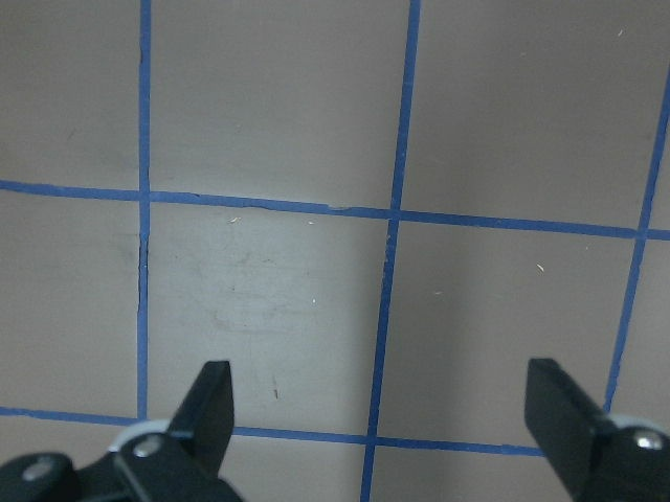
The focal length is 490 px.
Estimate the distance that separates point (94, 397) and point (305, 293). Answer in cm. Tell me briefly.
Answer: My estimate is 24.7 cm.
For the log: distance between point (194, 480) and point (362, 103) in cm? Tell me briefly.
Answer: Approximately 40.6 cm.
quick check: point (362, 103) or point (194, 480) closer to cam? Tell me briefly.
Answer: Going with point (194, 480).
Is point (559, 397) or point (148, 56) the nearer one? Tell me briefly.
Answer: point (559, 397)
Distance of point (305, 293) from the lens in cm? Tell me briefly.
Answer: Looks like 48.4 cm.
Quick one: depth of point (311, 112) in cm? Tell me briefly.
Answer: That's 45.0 cm.
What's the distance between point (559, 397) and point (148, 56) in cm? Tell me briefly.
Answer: Around 44.7 cm, point to point.
